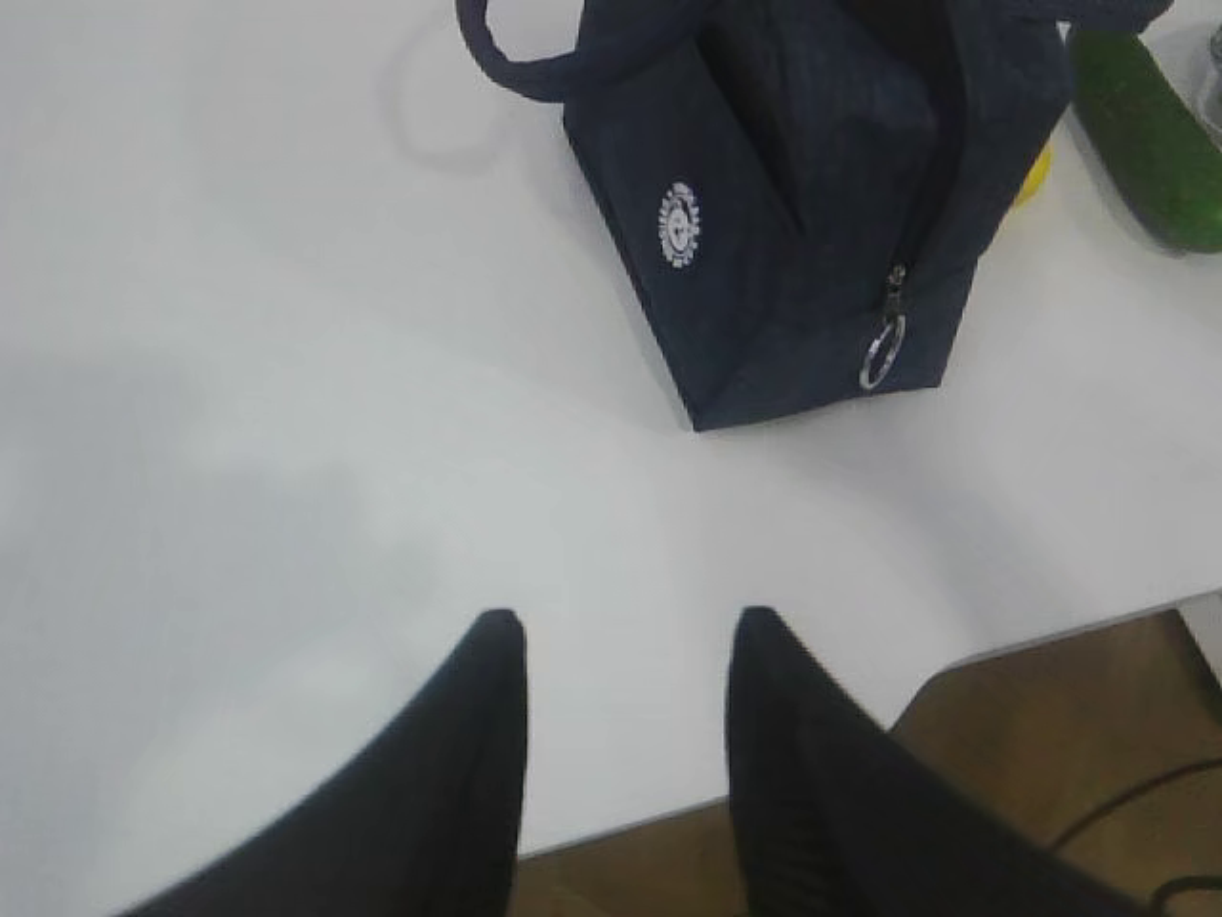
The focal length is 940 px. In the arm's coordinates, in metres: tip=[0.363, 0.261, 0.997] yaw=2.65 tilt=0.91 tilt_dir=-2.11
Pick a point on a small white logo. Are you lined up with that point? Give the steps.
Small white logo: at (680, 211)
Spot straight below the gripper: (568, 883)
Gap right in the image ≈ 0.035 m
Gap up in the image ≈ 0.239 m
Image right, in the arm's axes = (cos(yaw), sin(yaw)) = (cos(2.65), sin(2.65)) = (-0.882, 0.472)
Image up, in the arm's axes = (-sin(yaw), cos(yaw)) = (-0.472, -0.882)
Move = gap right × image right + gap up × image up = 0.035 × (-0.882, 0.472) + 0.239 × (-0.472, -0.882) = (-0.144, -0.194) m
Target = tip + move = (0.363, 0.261) + (-0.144, -0.194) = (0.219, 0.067) m
Distance to move = √((-0.144)² + (-0.194)²) = 0.242 m
Lined up (within 0.02 m)? 0.242 ≥ 0.02, so no
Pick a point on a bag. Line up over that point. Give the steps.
Bag: at (804, 167)
Spot straight below the gripper: (568, 883)
Gap right in the image ≈ 0.066 m
Gap up in the image ≈ 0.197 m
Image right, in the arm's axes = (cos(yaw), sin(yaw)) = (cos(2.65), sin(2.65)) = (-0.882, 0.472)
Image up, in the arm's axes = (-sin(yaw), cos(yaw)) = (-0.472, -0.882)
Move = gap right × image right + gap up × image up = 0.066 × (-0.882, 0.472) + 0.197 × (-0.472, -0.882) = (-0.151, -0.143) m
Target = tip + move = (0.363, 0.261) + (-0.151, -0.143) = (0.212, 0.118) m
Distance to move = √((-0.151)² + (-0.143)²) = 0.208 m
Lined up before moving (within 0.02 m)? 0.208 ≥ 0.02, so no
